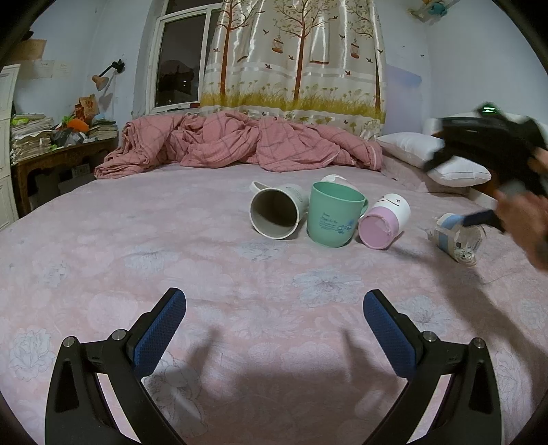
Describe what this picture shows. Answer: Several mugs sit on a bed with a pink floral sheet, with a crumpled quilt and a curtained window behind them and gripper jaws in the foreground.
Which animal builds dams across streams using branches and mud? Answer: The beaver builds dams from branches and mud.
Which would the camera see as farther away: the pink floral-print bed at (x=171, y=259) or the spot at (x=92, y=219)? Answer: I'd go with the spot at (x=92, y=219).
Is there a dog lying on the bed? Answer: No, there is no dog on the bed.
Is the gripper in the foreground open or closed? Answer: It is open.
